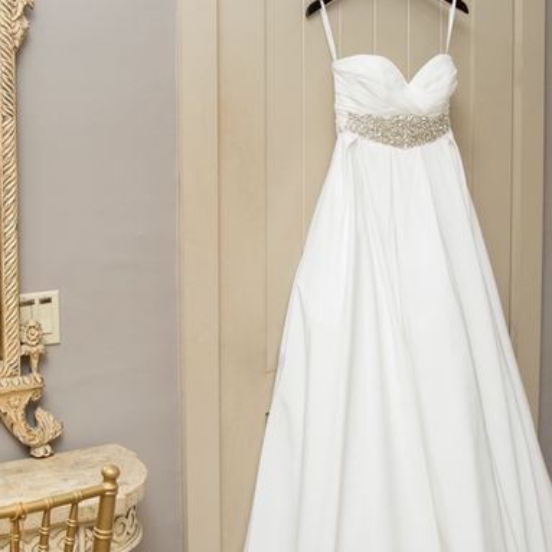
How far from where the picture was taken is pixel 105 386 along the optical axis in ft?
8.35

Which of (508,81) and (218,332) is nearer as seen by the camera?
(218,332)

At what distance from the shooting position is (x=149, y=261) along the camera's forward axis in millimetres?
2587

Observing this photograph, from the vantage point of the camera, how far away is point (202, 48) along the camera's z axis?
2587 millimetres

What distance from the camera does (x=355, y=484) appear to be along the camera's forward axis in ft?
8.64

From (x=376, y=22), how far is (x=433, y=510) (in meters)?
1.17

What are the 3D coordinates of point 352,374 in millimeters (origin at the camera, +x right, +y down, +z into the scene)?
(172, 222, 2676)

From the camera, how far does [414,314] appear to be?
2750 mm

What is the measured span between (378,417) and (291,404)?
7.7 inches

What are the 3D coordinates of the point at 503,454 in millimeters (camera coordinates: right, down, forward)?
(534, 421, 2810)

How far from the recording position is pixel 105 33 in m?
2.48

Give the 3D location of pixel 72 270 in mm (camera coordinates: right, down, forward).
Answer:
(-434, -12, 2476)

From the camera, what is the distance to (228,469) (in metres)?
2.73

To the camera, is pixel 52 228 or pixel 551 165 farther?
pixel 551 165

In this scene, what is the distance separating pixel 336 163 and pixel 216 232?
1.09 feet

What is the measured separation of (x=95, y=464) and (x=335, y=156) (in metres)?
0.91

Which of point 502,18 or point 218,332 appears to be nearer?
point 218,332

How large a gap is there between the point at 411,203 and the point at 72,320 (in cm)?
85

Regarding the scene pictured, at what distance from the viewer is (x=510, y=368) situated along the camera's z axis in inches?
115

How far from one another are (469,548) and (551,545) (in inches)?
12.4

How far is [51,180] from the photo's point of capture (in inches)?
95.6
